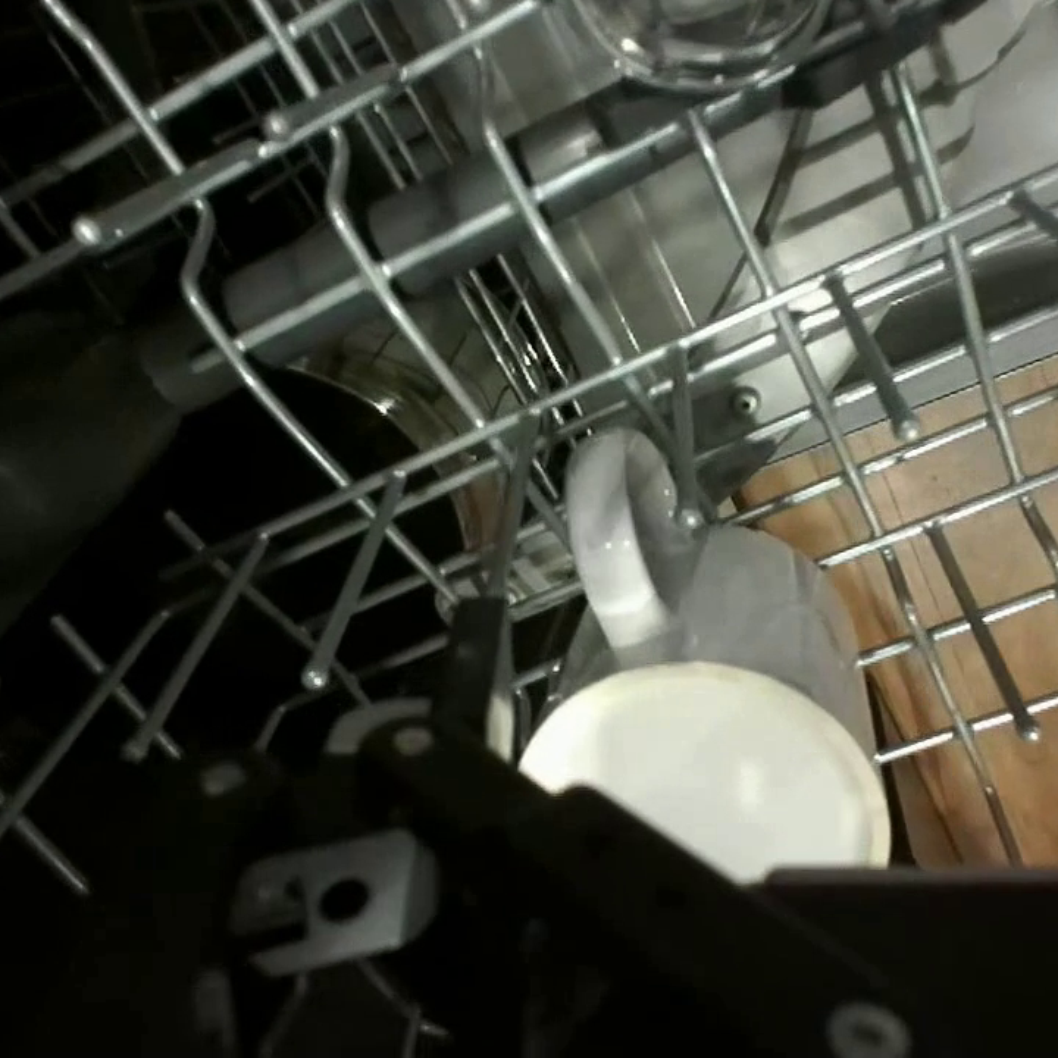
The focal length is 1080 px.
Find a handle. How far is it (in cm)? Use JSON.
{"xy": [622, 494], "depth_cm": 23.3}
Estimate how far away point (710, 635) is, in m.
0.231
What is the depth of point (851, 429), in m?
0.321
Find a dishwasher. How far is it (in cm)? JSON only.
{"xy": [184, 288], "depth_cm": 25.1}
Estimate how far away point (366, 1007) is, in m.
0.343
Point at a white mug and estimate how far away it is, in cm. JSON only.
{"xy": [707, 722], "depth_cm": 21.6}
